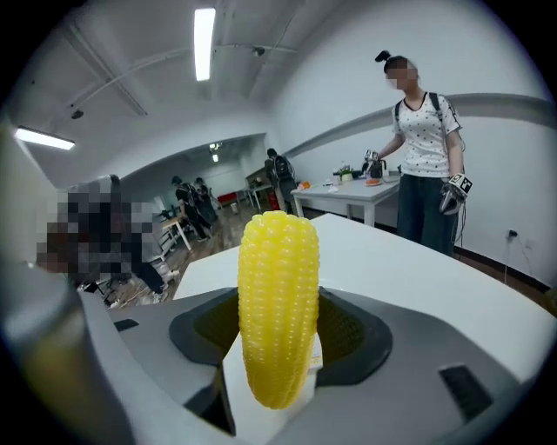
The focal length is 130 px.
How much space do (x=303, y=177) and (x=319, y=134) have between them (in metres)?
1.142

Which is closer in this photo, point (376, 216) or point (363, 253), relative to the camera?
point (363, 253)

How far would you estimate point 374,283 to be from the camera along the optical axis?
23.8 centimetres

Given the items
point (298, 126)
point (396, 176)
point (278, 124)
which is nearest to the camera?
point (396, 176)

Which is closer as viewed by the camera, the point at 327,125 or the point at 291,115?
the point at 327,125

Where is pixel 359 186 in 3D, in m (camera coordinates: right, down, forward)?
(0.701, -0.305, 1.026)

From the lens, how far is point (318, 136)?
1.953 m

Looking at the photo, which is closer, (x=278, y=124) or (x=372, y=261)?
(x=372, y=261)

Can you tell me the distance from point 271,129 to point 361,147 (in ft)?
8.111

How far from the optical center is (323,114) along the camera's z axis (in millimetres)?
1632

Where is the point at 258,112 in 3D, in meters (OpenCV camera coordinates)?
(-0.548, -2.795, 2.789)

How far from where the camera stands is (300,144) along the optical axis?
2.421m

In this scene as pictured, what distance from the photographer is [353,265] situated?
1.007ft

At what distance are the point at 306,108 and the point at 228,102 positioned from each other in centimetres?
205.0

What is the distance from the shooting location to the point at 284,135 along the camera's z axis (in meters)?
2.744

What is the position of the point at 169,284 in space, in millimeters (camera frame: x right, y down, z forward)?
(-1686, 972, 1552)

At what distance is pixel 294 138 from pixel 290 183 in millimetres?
1040

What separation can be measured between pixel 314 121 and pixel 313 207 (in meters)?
1.829

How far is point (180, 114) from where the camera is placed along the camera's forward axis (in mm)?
2074

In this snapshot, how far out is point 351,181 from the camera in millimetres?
1395

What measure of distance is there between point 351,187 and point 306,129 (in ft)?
5.608

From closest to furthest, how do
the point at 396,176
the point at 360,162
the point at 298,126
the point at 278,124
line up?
1. the point at 396,176
2. the point at 360,162
3. the point at 298,126
4. the point at 278,124

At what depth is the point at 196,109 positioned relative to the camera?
219.5 cm
